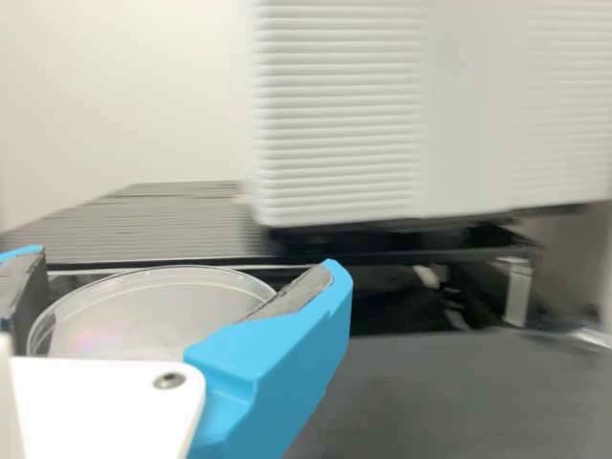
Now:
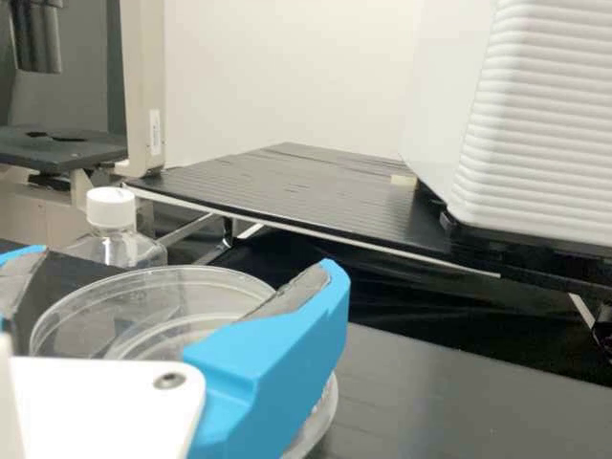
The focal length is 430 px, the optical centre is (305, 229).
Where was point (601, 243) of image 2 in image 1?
[388, 217]
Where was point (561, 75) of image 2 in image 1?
[314, 83]
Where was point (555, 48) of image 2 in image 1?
[302, 61]
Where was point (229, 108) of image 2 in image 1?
[61, 161]
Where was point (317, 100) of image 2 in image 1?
[156, 136]
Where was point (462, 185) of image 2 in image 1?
[265, 193]
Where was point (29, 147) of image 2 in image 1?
out of view
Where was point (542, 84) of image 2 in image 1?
[301, 93]
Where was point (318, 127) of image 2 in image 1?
[164, 162]
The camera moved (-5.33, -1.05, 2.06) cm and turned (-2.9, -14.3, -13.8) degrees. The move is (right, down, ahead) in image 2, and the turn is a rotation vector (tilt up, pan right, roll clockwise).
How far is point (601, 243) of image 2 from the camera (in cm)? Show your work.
In image 1: (388, 217)
Lens distortion: small
Without the rotation = (388, 217) rotated by (2.9, 14.3, 13.8) degrees = (510, 229)
Shift in x = 510 - 601 = -91 px
Pixels from centre = 510 - 305 = 205 px
Depth = (focal length · move right - pixels from centre · move ahead) / shift = (430 · (-5.33) - 205 · 2.06) / (-91) = (-2291.9 - 422.3) / (-91) = -2714.2 / (-91) = 29.8 cm
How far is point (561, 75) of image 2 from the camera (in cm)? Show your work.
In image 1: (314, 83)
Lens distortion: small
Without the rotation = (314, 83) rotated by (2.9, 14.3, 13.8) degrees = (465, 71)
Shift in x = 465 - 561 = -96 px
Pixels from centre = 465 - 305 = 160 px
Depth = (focal length · move right - pixels from centre · move ahead) / shift = (430 · (-5.33) - 160 · 2.06) / (-96) = (-2291.9 - 329.6) / (-96) = -2621.5 / (-96) = 27.3 cm
